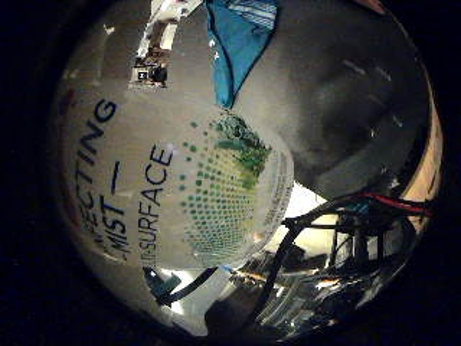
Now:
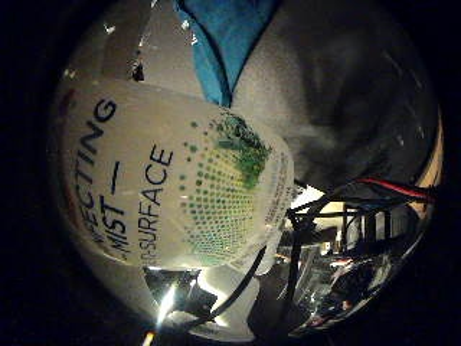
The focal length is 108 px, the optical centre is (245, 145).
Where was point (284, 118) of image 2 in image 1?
[269, 115]
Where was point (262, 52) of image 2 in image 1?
[258, 70]
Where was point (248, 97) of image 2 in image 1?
[246, 99]
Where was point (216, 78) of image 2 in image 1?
[226, 84]
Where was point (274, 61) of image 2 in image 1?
[265, 76]
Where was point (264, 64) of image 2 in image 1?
[258, 77]
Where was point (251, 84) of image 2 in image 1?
[249, 90]
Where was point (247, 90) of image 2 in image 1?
[245, 94]
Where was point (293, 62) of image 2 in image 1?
[276, 76]
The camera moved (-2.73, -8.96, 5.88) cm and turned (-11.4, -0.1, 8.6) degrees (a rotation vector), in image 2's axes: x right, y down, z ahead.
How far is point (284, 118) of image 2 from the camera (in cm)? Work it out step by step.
Match in image 1: (269, 115)
Lens distortion: small
Without the rotation = (269, 115) rotated by (11.4, 0.1, -8.6) degrees = (264, 87)
Parallax in y = 87 - 118 = -31 px
Pixels from centre = 87 - 145 = -58 px
Depth = (focal length * move down - pixels from centre * move ahead) / parallax = (108 * (-8.96) - (-58) * 5.88) / (-31) = (-967.68 - (-341.04)) / (-31) = -626.64 / (-31) = 20.2 cm
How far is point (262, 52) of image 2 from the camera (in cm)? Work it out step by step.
Match in image 1: (258, 70)
Lens distortion: too large to triangulate
Estimated depth ≈ 14.4 cm
